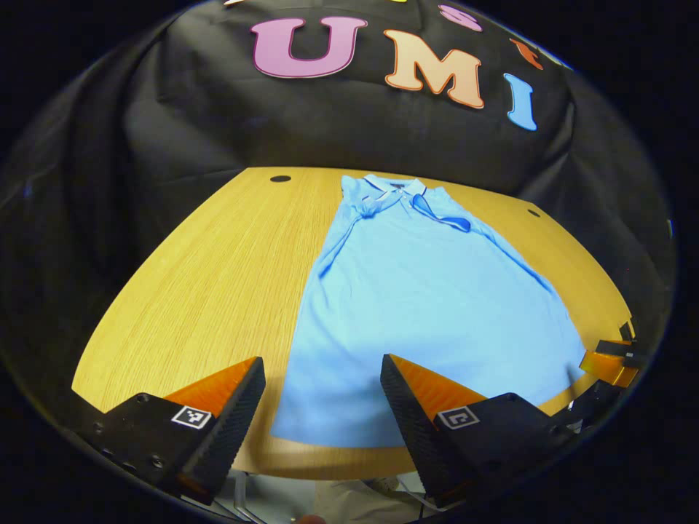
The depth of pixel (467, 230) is 395 mm.
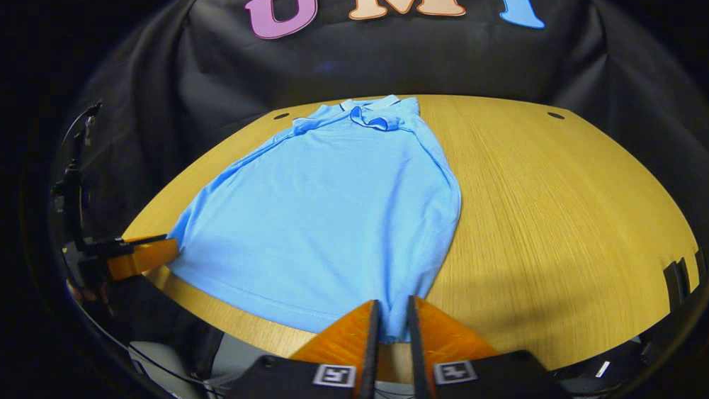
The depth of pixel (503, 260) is 152 mm.
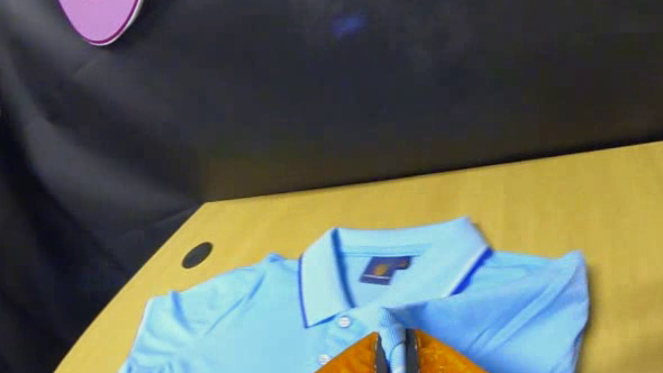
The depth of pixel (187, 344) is 294 mm.
